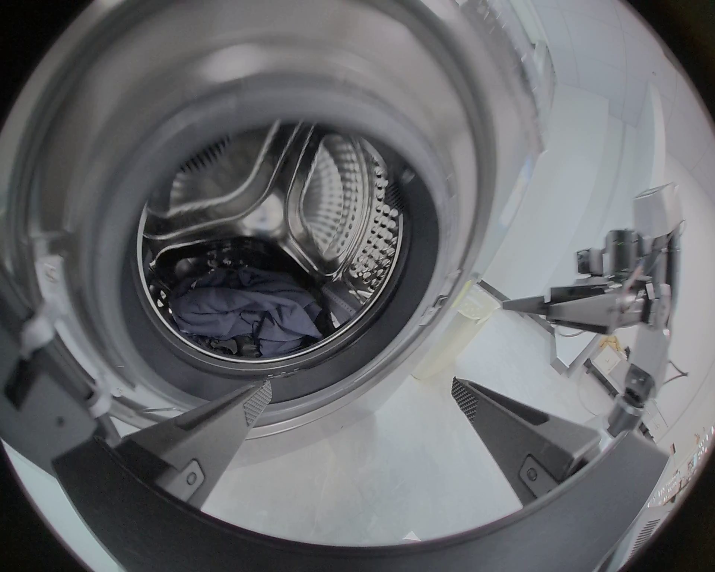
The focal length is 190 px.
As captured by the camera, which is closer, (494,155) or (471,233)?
(494,155)

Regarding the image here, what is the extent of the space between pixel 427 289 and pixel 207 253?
0.398 m

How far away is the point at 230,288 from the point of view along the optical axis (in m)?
0.289

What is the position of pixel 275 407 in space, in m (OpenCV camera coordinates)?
(-0.106, 0.158, 0.214)

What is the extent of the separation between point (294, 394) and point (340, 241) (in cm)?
38.0

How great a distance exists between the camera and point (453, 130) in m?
0.117

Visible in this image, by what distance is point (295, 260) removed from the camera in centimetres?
43.5

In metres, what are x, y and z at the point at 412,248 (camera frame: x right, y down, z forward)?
(0.068, -0.046, 0.230)

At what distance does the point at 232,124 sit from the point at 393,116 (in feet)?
0.285

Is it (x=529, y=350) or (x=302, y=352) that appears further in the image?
(x=529, y=350)

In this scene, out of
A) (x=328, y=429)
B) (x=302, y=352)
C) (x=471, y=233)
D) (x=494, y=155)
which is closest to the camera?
(x=494, y=155)

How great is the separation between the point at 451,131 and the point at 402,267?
0.176 m

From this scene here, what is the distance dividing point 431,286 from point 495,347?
1285 millimetres

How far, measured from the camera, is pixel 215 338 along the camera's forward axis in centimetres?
28.5

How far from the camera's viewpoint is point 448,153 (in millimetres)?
131

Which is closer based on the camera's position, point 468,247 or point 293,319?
point 468,247

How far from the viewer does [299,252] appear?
43.4 centimetres

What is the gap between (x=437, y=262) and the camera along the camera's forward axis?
0.211m

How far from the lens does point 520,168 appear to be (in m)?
0.190

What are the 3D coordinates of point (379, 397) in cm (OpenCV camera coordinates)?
(5.6, 28.1, 44.2)

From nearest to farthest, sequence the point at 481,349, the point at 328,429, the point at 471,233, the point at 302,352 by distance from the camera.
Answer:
the point at 471,233 < the point at 302,352 < the point at 328,429 < the point at 481,349

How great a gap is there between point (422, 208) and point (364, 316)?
20.5cm

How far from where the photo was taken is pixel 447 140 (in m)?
0.121
